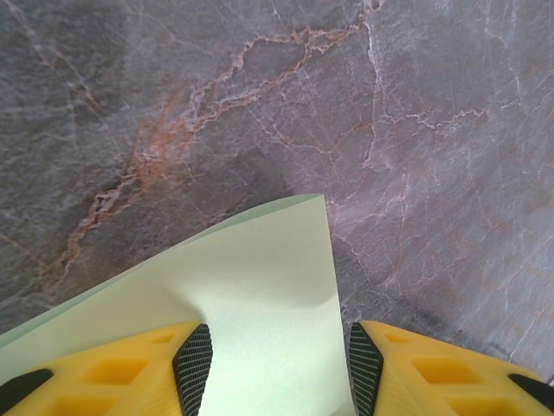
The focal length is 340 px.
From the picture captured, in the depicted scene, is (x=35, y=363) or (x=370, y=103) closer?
(x=35, y=363)

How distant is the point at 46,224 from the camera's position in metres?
0.064

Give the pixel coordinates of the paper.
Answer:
(260, 277)

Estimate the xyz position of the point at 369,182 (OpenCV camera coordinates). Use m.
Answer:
(0.031, -0.008, 0.108)

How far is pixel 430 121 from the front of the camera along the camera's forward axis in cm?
11.5

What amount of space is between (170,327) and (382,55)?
0.091m

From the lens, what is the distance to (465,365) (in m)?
0.066

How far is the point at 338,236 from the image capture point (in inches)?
4.28

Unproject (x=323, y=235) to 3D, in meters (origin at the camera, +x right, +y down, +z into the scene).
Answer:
(0.015, 0.008, 0.103)

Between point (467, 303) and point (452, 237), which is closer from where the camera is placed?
point (452, 237)

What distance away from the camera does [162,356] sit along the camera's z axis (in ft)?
0.228

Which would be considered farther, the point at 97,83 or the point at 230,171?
the point at 230,171

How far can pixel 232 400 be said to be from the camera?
10.6 centimetres

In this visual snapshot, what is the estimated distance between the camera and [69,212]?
0.213 feet

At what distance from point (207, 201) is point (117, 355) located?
1.49 inches

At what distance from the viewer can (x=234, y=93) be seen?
0.075 meters

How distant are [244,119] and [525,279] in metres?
0.235
